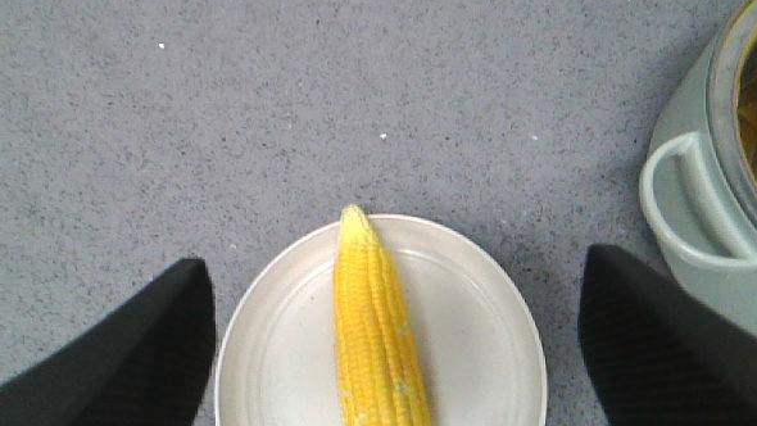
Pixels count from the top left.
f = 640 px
**I'm trying to aim at the cream plate — tell me the sideways and up/down shift. Measure in millimetres.**
Right 57mm, down 193mm

**How far ahead of the fingertips, along the approach axis, is the corn at (386, 413)? Measure in millimetres.**
166mm

**Along the line the hand is pointing, how far ahead of the fingertips does the cream plate lie? Measure in millimetres.**
223mm

**In the camera's picture, would you move the gripper up or down to point at the corn at (386, 413)?**
Down

